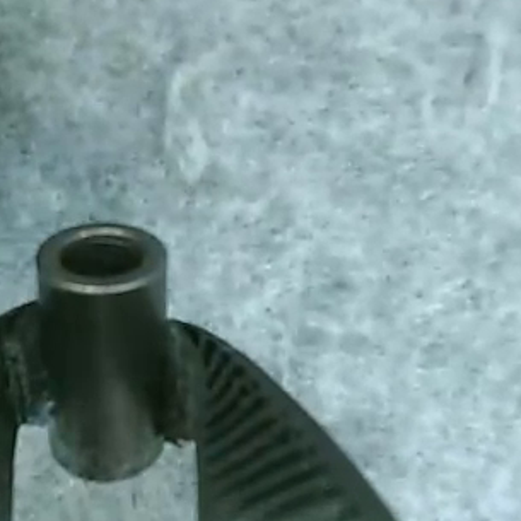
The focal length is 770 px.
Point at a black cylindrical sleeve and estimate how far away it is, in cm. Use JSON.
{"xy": [103, 340], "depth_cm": 10.8}
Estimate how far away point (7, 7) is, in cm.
14.2
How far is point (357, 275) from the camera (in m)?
0.14
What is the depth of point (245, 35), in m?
0.14
